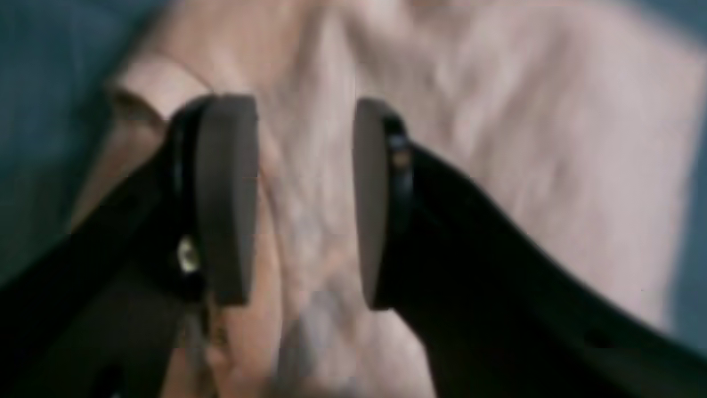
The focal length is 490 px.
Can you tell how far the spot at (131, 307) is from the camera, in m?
Maybe 0.071 m.
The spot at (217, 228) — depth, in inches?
About 3.4 in.
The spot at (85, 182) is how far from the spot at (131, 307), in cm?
The distance is about 18.2 cm.
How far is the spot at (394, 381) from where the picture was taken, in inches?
Roughly 7.3 in.
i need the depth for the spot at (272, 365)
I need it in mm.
About 190 mm.
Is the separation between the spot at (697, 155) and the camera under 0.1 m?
No.
